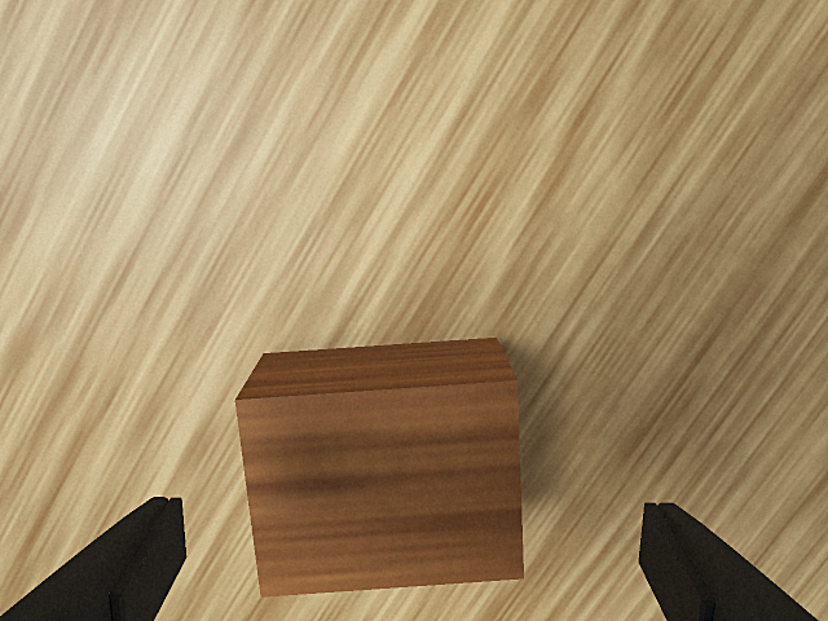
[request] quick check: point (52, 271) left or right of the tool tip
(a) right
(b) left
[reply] (b)
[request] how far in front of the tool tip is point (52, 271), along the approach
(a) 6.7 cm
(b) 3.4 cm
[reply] (a)
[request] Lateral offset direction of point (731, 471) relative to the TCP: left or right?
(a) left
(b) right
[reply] (b)
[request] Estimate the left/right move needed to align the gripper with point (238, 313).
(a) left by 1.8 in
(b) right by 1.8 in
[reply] (a)
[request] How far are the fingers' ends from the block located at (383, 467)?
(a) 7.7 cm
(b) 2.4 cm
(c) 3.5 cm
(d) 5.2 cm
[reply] (c)
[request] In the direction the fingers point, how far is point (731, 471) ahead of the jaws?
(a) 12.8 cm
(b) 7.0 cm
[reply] (b)
